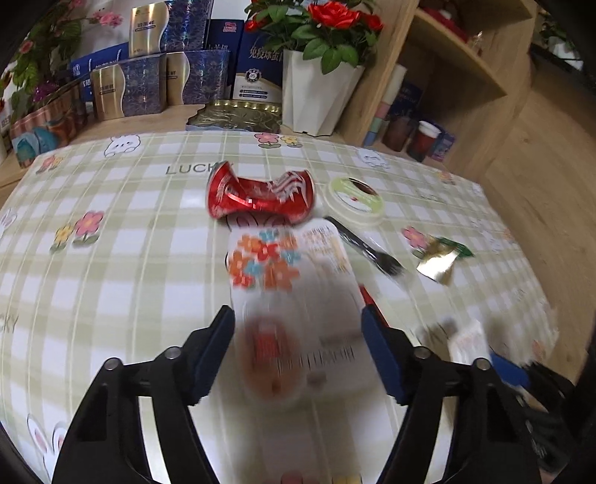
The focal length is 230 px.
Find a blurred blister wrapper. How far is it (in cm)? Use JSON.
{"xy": [269, 359], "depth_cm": 14.8}
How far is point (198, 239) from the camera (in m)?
0.204
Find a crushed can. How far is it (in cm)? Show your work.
Location: (261, 197)
Opposite edges: (206, 189), (315, 195)
Apparent size = sqrt((315 - 206)^2 + (195 - 189)^2) = 109 px
Actual size: about 9.6 cm
Depth = focal length * actual size / apparent size = 230 * 9.6 / 109 = 20.3 cm
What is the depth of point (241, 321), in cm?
16.4
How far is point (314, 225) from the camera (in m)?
0.235
